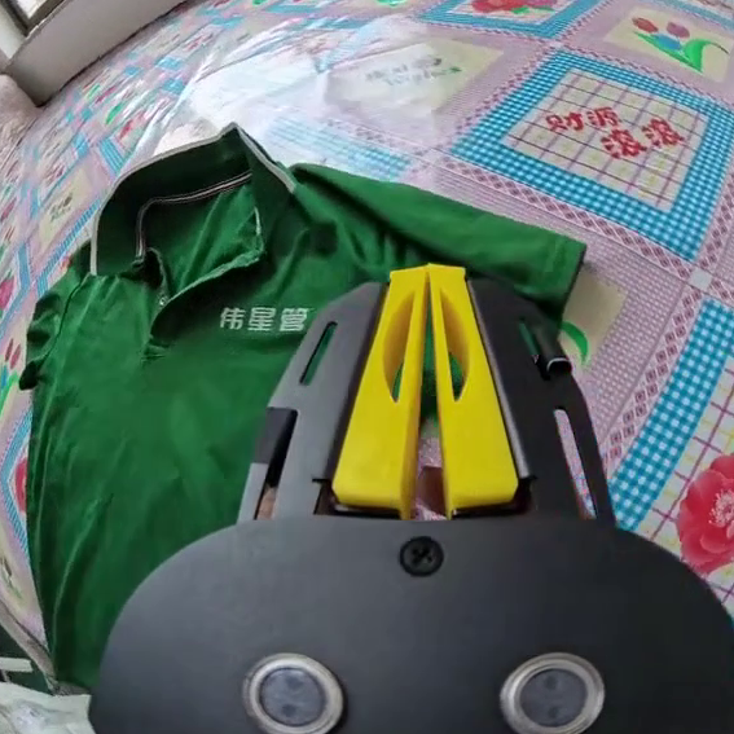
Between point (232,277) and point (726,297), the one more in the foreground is point (726,297).
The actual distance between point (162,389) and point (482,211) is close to 405 mm.
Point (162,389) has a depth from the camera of 405 mm.
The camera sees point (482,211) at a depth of 307 mm.
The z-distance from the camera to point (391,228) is 334 mm.
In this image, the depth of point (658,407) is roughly 240 mm.
